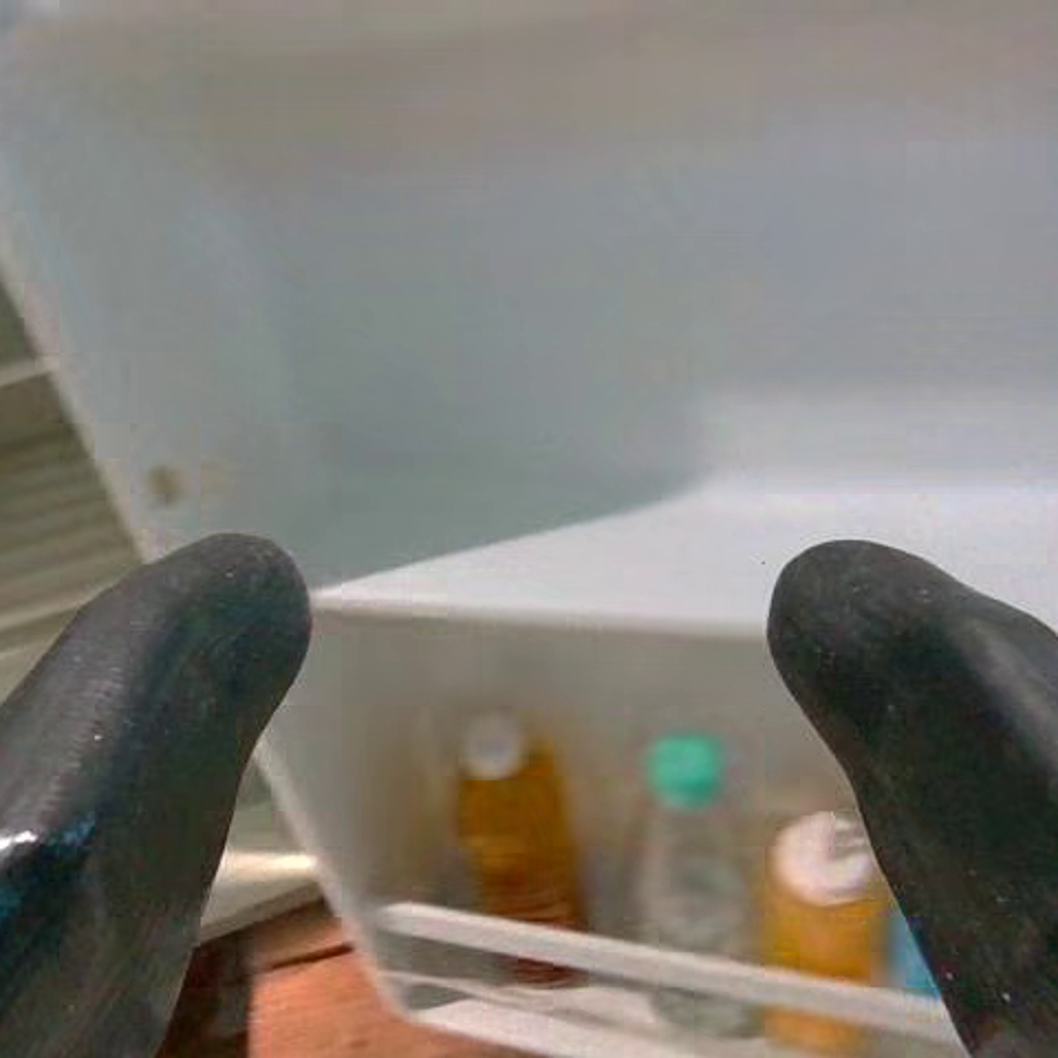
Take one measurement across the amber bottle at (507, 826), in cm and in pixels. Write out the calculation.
True size ≈ 5.4 cm
Opposite edges: (462, 835), (565, 815)
Size in the image = √((565 − 462)² + (835 − 815)²) = 105 px
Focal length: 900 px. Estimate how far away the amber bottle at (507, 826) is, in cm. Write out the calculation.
Distance = focal length × true size ÷ size in the image = 900 × 5.4 ÷ 105 = 46.3 cm
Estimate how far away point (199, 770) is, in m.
0.07
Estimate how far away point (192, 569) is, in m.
0.08
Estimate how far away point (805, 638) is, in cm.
9.5
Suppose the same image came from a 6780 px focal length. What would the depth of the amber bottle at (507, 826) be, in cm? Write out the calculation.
Distance = focal length × true size ÷ size in the image = 6780 × 5.4 ÷ 105 = 348.7 cm
